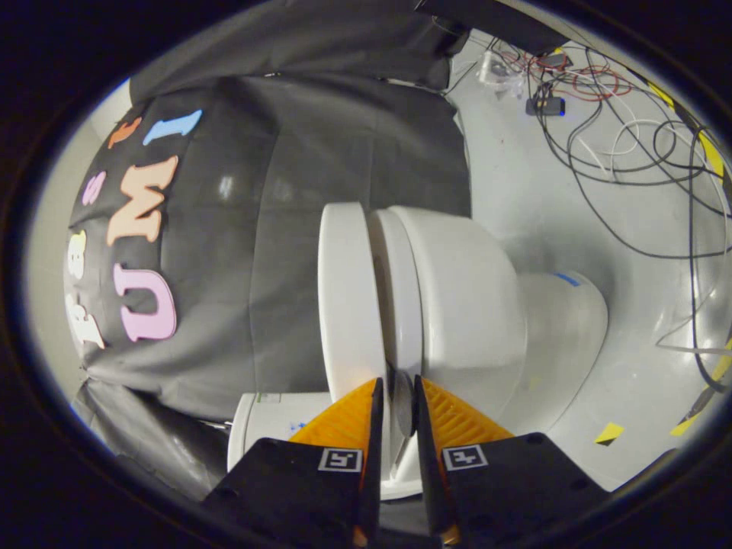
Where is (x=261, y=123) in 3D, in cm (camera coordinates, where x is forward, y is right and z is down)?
(65.9, -38.7, -60.0)

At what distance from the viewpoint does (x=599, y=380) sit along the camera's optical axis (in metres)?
0.20

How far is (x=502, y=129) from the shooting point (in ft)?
1.52

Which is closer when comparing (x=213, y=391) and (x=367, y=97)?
(x=213, y=391)

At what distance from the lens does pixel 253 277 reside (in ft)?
2.22

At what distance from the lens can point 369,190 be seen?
0.73 metres

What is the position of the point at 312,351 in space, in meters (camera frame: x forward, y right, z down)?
(0.708, -0.167, 0.260)

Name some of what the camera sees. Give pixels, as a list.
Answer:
- white plastic toilet lid (348, 297)
- white ceramic bowl (471, 306)

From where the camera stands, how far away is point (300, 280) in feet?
2.30

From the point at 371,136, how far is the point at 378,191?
0.801 ft

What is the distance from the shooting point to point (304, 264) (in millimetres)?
702

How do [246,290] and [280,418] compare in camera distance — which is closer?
[280,418]

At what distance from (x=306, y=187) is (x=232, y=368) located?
0.68 metres

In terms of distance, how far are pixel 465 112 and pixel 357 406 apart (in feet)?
3.13

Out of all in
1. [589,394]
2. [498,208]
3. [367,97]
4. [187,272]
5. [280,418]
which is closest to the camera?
[589,394]

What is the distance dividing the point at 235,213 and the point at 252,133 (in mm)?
340

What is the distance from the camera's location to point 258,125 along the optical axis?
656 mm

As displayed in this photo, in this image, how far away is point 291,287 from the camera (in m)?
0.70
